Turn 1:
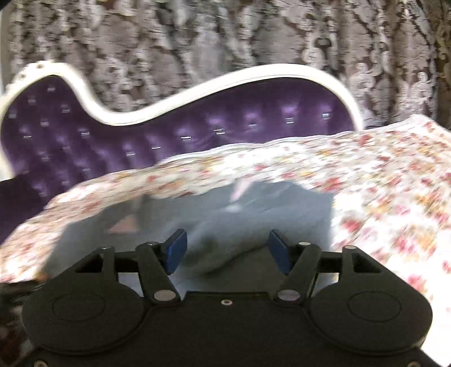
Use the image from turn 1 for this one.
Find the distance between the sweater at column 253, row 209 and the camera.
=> 266 millimeters
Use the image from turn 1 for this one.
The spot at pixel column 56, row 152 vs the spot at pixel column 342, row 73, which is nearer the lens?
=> The spot at pixel column 342, row 73
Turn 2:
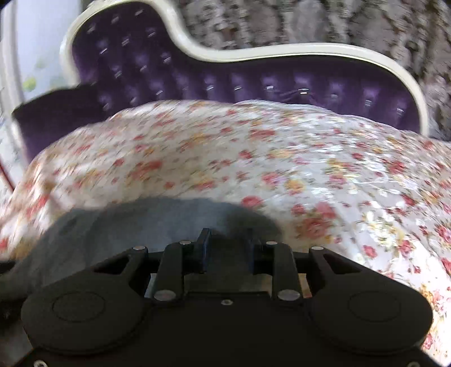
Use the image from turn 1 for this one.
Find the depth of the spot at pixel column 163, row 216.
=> 303 millimeters
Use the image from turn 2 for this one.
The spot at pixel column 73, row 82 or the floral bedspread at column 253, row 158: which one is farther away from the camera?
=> The spot at pixel column 73, row 82
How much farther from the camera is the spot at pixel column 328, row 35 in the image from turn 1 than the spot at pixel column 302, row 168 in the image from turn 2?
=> 148 millimeters
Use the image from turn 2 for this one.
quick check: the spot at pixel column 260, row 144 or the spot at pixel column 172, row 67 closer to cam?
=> The spot at pixel column 260, row 144
